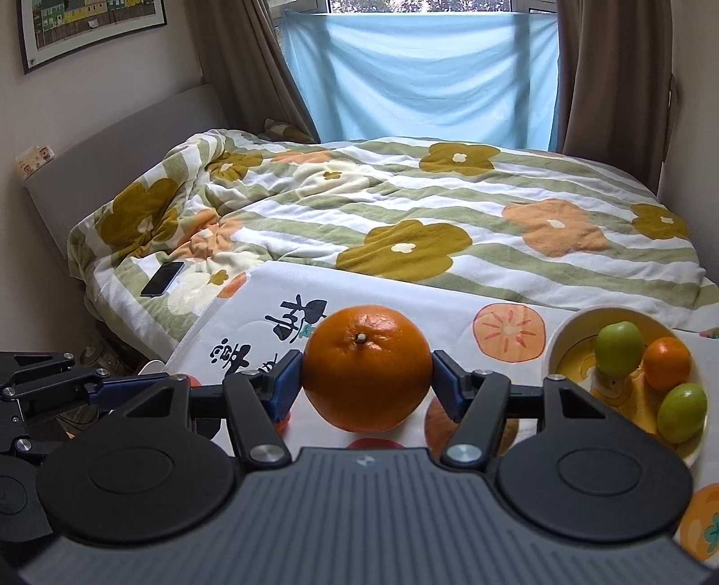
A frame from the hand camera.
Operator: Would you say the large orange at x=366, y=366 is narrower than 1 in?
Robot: no
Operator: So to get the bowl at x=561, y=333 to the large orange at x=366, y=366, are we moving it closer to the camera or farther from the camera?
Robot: closer
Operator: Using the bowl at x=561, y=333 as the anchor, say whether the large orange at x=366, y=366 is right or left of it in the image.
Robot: left
